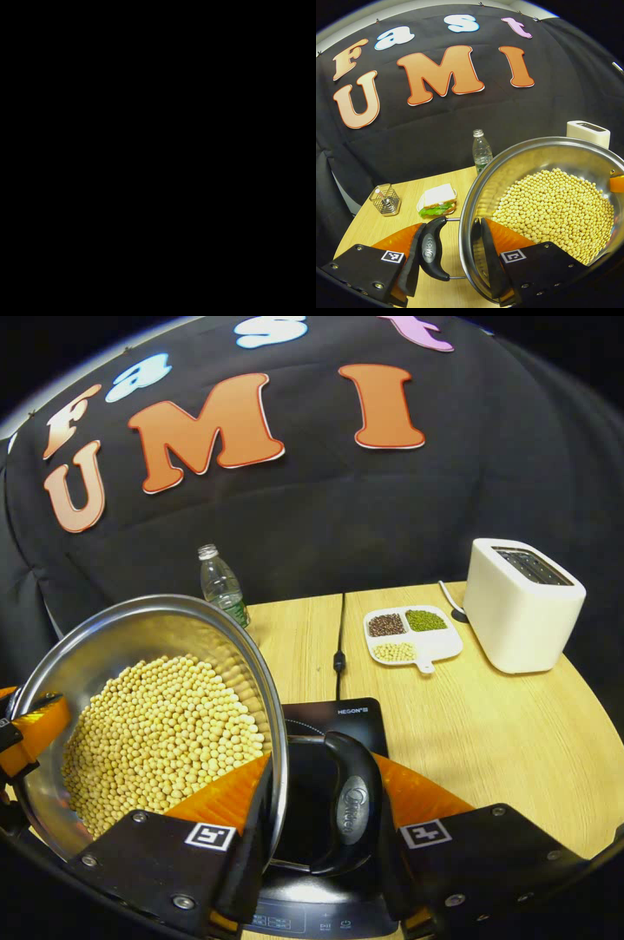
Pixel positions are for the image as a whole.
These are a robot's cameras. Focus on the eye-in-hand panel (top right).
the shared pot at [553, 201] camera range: 0.160 meters.
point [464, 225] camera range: 0.106 meters.
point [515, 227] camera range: 0.141 meters.
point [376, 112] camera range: 0.466 meters.
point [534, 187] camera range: 0.193 meters.
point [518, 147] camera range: 0.188 meters.
